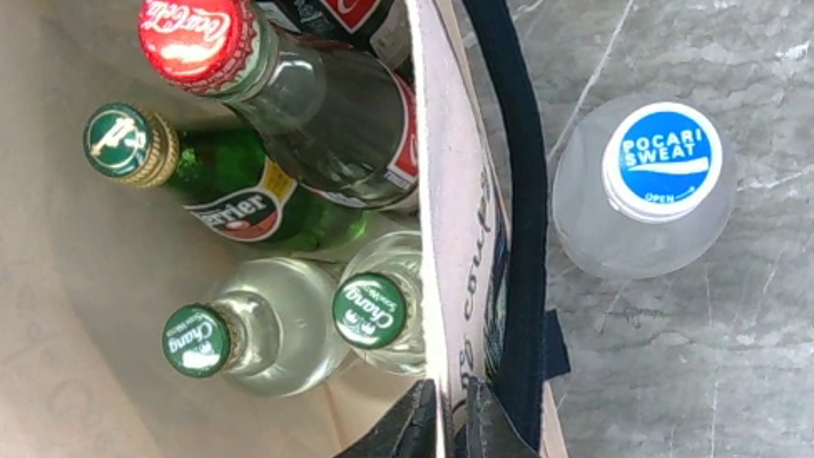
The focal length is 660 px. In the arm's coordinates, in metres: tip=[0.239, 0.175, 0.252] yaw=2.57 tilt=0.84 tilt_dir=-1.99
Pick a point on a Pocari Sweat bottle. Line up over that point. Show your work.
Pocari Sweat bottle: pixel (644, 189)
Spot straight below the gripper: (448, 397)
Gap right in the picture ≈ 0.045 m
Gap up in the picture ≈ 0.050 m
Picture right, in the arm's axes = (cos(yaw), sin(yaw)) = (cos(2.57), sin(2.57)) = (-0.841, 0.541)
Picture up, in the arm's axes = (-sin(yaw), cos(yaw)) = (-0.541, -0.841)
Move = gap right × picture right + gap up × picture up = 0.045 × (-0.841, 0.541) + 0.050 × (-0.541, -0.841) = (-0.065, -0.018) m
New position = tip + move = (0.239, 0.175) + (-0.065, -0.018) = (0.174, 0.157) m
Distance to move = √((-0.065)² + (-0.018)²) = 0.067 m
Lined up before the move (within 0.02 m)? 0.067 ≥ 0.02, so no
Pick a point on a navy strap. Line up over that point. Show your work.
Navy strap: pixel (520, 117)
Spot straight below the gripper: (448, 397)
Gap right in the picture ≈ 0.004 m
Gap up in the picture ≈ 0.090 m
Picture right, in the arm's axes = (cos(yaw), sin(yaw)) = (cos(2.57), sin(2.57)) = (-0.841, 0.541)
Picture up, in the arm's axes = (-sin(yaw), cos(yaw)) = (-0.541, -0.841)
Move = gap right × picture right + gap up × picture up = 0.004 × (-0.841, 0.541) + 0.090 × (-0.541, -0.841) = (-0.052, -0.074) m
New position = tip + move = (0.239, 0.175) + (-0.052, -0.074) = (0.187, 0.101) m
Distance to move = √((-0.052)² + (-0.074)²) = 0.090 m
Lined up before the move (within 0.02 m)? 0.090 ≥ 0.02, so no
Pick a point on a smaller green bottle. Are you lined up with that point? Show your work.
Smaller green bottle: pixel (380, 293)
Spot straight below the gripper: (448, 397)
Gap right in the picture ≈ -0.041 m
Gap up in the picture ≈ 0.023 m
Picture right, in the arm's axes = (cos(yaw), sin(yaw)) = (cos(2.57), sin(2.57)) = (-0.841, 0.541)
Picture up, in the arm's axes = (-sin(yaw), cos(yaw)) = (-0.541, -0.841)
Move = gap right × picture right + gap up × picture up = -0.041 × (-0.841, 0.541) + 0.023 × (-0.541, -0.841) = (0.022, -0.042) m
New position = tip + move = (0.239, 0.175) + (0.022, -0.042) = (0.261, 0.133) m
Distance to move = √(0.022² + (-0.042)²) = 0.047 m
Lined up (within 0.02 m)? 0.047 ≥ 0.02, so no
